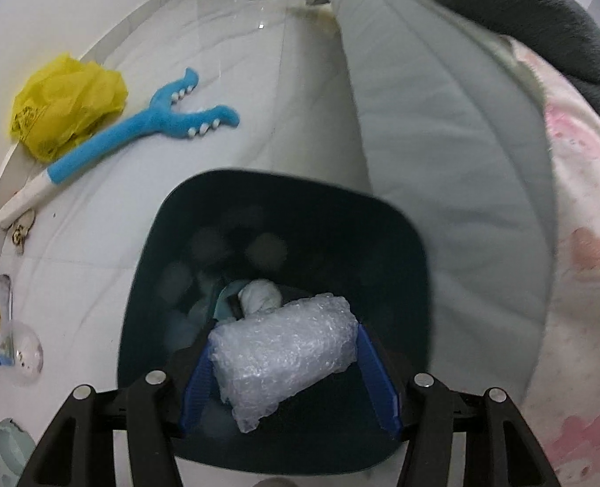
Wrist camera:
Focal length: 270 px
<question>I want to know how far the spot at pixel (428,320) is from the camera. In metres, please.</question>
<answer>Close to 0.191 m.</answer>
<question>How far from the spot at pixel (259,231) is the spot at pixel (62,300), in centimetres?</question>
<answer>Close to 44.0 cm.</answer>
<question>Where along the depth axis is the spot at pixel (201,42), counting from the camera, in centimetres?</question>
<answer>Close to 72.7 cm.</answer>
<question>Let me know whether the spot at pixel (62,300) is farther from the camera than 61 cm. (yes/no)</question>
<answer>No</answer>
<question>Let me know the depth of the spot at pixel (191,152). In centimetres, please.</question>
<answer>Estimated at 53.4 cm.</answer>
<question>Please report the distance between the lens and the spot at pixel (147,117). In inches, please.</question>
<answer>Depth: 19.7 in.</answer>
